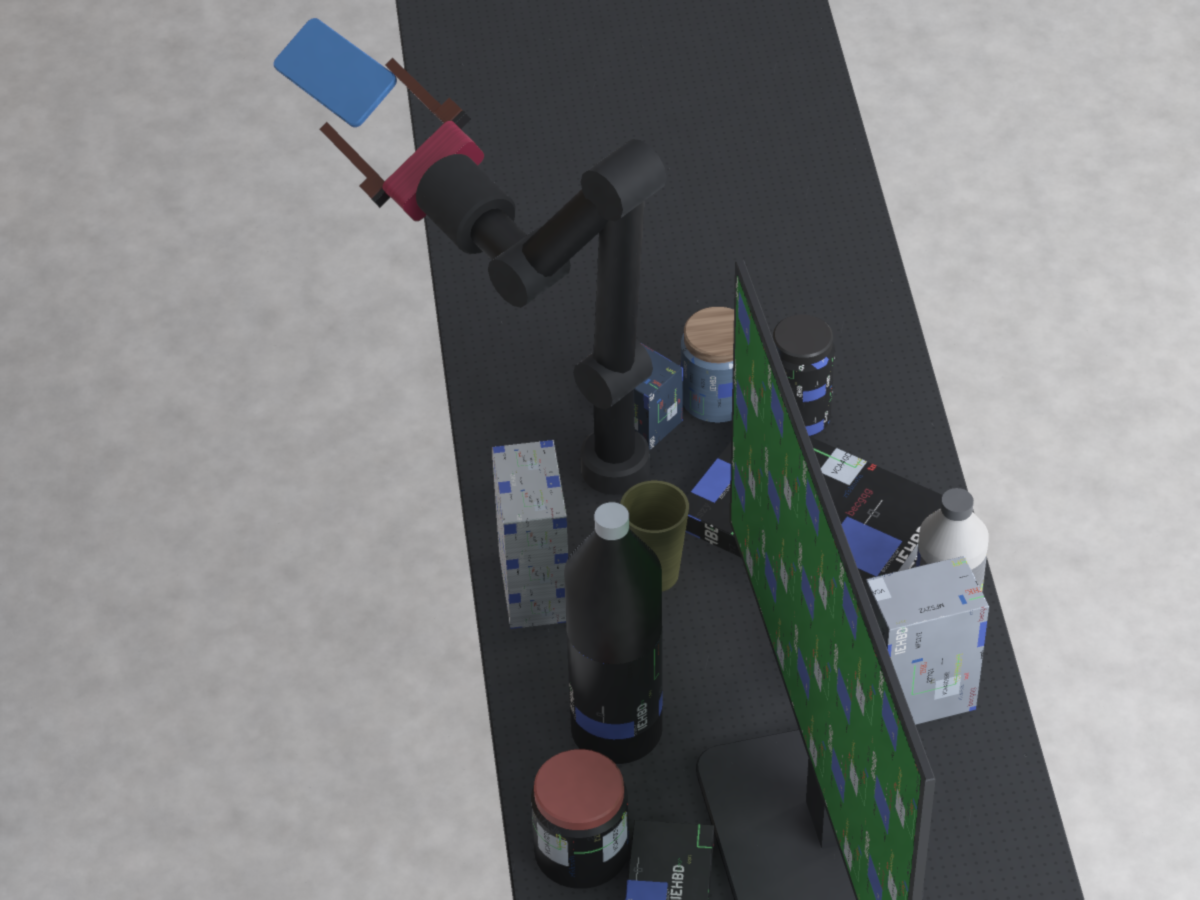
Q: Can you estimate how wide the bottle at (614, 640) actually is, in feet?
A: 0.3 feet
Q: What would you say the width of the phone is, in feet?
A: 0.2 feet
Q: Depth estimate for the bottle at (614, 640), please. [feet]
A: 8.6 feet
